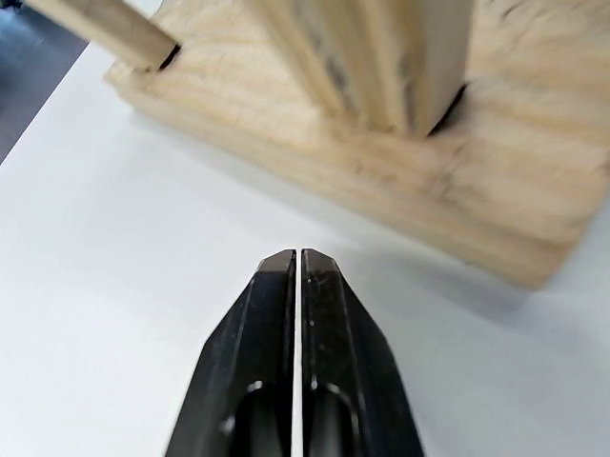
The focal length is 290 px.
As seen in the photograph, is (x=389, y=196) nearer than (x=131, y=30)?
Yes

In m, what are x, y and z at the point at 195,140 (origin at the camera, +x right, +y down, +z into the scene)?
(-0.064, -0.060, 0.169)

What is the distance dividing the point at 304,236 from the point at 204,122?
91mm

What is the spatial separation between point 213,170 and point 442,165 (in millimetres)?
113

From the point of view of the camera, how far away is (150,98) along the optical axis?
7.18 inches

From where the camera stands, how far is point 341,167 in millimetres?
100

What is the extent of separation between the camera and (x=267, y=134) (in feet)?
0.387

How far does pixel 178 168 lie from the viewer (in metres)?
0.165

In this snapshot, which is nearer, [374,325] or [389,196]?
[374,325]

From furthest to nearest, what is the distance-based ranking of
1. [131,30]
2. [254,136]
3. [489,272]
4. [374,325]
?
[131,30]
[254,136]
[489,272]
[374,325]

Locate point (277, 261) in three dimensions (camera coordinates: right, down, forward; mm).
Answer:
(-8, 5, 81)

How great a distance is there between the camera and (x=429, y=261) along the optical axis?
0.300 ft

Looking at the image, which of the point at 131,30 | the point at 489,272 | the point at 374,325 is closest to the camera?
the point at 374,325

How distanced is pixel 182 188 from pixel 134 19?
0.107 meters

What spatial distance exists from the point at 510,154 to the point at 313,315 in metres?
0.065

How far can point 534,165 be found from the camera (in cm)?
7.2

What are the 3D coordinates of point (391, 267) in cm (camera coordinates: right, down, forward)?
(2.9, 0.8, 9.6)

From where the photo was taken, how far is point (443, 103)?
81mm

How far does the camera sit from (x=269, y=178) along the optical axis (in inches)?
5.31

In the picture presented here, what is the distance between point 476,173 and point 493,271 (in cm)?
3.1

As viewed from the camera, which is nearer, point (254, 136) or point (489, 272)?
point (489, 272)

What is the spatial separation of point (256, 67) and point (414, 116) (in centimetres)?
9.0

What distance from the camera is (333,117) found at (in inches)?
4.21
